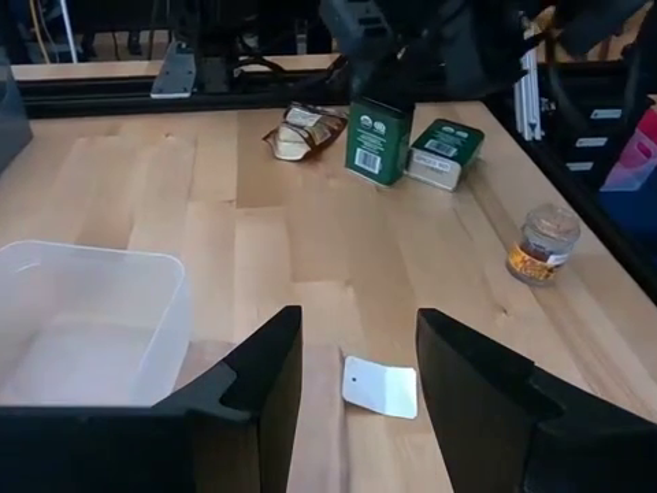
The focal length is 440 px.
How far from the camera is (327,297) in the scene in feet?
1.141

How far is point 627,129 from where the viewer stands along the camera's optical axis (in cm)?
66.2

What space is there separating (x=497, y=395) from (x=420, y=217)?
14.47 inches

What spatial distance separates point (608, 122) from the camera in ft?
2.137

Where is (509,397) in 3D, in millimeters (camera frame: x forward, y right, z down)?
(64, 26, 22)

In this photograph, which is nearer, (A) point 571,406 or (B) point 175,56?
(A) point 571,406

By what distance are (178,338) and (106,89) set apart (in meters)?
0.434

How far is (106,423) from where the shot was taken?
1.34 inches

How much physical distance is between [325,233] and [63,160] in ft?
1.012

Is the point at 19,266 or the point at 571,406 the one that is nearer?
the point at 571,406

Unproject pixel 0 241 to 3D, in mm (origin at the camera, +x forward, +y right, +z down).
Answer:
(378, -293, -4)

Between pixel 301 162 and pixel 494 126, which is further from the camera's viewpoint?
pixel 494 126

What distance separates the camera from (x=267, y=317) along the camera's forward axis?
33.2 cm

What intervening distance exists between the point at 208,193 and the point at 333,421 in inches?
10.32

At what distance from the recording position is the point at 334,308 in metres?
0.341

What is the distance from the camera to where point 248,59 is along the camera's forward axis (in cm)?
58.8

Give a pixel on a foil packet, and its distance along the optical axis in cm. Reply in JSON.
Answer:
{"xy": [304, 132], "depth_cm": 47.9}

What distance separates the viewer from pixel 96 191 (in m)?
0.437

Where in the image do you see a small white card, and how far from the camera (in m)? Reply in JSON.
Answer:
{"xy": [382, 388], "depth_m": 0.293}
